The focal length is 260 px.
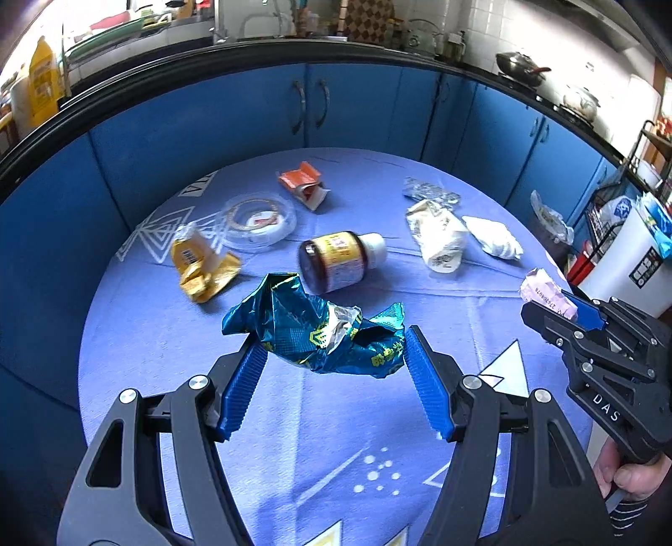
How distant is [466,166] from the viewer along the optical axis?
1231 millimetres

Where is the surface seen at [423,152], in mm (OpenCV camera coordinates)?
(398, -534, 1043)

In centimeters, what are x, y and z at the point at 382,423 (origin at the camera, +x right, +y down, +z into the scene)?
(3.3, 10.5, 15.5)

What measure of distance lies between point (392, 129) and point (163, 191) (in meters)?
0.689

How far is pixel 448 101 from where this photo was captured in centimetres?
93.1

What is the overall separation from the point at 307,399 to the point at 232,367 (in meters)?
0.102

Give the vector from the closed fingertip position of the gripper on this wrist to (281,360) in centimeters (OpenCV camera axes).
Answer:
(-3.9, 3.1, 4.9)

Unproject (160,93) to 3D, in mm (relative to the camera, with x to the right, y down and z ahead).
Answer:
(-220, -223, 213)

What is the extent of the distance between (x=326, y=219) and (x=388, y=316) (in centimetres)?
18.5

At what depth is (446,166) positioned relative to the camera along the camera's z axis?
1.319 metres

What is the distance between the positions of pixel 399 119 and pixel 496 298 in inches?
28.08

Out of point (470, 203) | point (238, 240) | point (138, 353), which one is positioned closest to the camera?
point (138, 353)

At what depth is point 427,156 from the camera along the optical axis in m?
1.117

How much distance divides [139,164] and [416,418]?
413mm

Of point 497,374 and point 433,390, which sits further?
point 497,374

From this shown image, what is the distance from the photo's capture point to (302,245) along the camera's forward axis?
199mm

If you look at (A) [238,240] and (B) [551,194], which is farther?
(B) [551,194]

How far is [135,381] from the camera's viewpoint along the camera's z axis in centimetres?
14.7

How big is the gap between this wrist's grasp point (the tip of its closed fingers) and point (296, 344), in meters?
0.038

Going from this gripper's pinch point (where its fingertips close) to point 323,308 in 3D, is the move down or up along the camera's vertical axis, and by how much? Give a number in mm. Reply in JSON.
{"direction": "up", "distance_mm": 19}

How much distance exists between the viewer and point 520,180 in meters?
1.049

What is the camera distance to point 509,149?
998mm

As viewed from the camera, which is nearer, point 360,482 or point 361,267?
point 360,482

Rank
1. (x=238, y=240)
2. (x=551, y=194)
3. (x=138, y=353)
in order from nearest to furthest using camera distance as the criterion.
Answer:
1. (x=138, y=353)
2. (x=238, y=240)
3. (x=551, y=194)

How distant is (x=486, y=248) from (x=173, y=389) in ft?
1.121

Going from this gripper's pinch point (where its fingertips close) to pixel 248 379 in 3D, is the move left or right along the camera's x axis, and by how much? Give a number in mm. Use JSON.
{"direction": "left", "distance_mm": 31}

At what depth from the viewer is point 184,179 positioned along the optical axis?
32.4 cm
